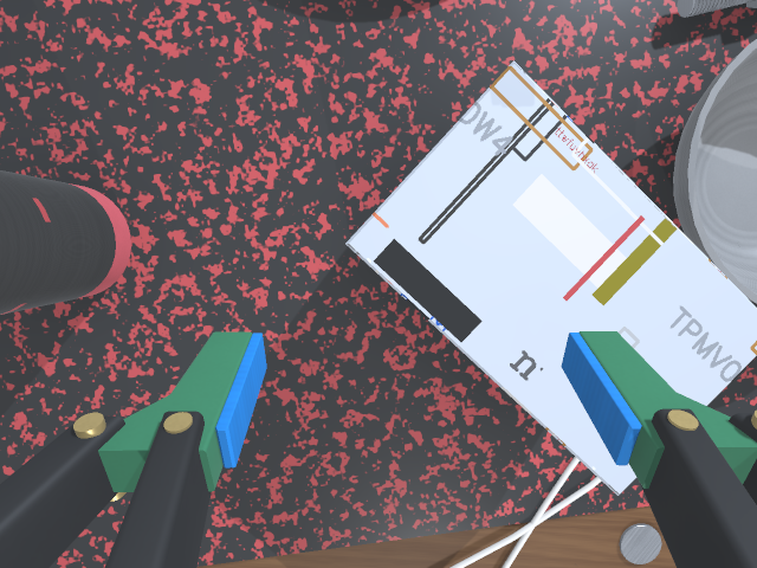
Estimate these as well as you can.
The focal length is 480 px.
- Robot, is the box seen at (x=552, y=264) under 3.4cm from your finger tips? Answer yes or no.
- No.
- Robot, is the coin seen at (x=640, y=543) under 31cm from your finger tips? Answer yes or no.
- Yes.
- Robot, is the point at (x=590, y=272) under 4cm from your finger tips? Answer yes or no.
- No.
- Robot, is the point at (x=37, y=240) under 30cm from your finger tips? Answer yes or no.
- Yes.
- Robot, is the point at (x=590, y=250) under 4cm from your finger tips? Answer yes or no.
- No.
